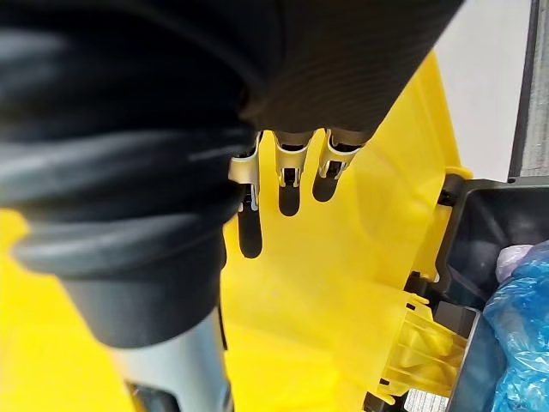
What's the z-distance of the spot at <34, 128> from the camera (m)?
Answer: 0.042 metres.
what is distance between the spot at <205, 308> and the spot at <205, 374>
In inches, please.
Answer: 0.7 inches.
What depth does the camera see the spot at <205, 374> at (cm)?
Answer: 6.8 centimetres.
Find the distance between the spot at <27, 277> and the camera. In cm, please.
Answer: 14.1 centimetres.
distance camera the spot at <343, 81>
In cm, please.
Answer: 6.5 centimetres.
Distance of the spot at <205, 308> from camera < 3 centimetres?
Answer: No.
